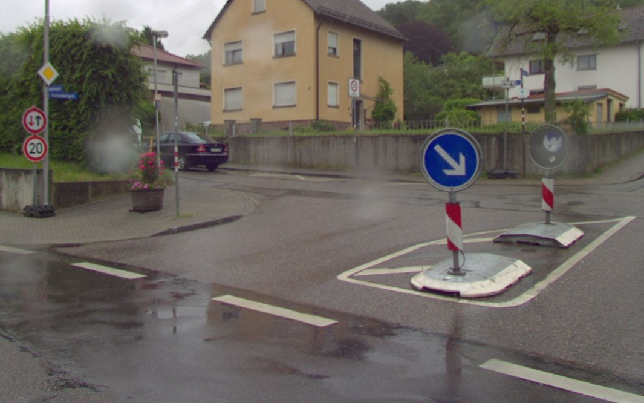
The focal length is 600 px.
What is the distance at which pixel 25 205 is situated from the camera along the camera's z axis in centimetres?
1370

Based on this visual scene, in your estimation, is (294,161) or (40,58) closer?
(40,58)

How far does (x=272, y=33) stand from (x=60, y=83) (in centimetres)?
1891

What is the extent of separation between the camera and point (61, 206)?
1412 cm

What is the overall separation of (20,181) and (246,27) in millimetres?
22934

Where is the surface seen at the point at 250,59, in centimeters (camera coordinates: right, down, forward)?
(-418, -801, 3436)

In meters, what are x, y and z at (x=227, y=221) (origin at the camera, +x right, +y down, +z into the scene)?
(-1.85, 0.37, 11.73)

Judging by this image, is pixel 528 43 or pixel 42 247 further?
pixel 528 43

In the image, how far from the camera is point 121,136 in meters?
16.0

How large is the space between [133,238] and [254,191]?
21.1ft

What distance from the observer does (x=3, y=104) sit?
18682 mm

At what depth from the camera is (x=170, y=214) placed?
12871mm

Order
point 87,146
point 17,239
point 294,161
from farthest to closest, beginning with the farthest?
point 294,161, point 87,146, point 17,239

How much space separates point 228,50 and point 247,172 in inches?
616

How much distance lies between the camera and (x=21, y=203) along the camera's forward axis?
13.9 metres

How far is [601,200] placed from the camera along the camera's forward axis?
605 cm

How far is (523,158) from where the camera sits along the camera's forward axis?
635 cm

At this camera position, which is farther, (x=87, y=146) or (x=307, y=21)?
(x=307, y=21)

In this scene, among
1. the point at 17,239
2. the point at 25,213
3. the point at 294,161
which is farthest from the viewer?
the point at 294,161

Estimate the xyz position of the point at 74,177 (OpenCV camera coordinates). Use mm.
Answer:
(-6183, -558, 14586)

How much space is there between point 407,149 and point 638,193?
14.2 m

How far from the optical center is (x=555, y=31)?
23715 millimetres

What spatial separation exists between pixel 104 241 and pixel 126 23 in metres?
8.29
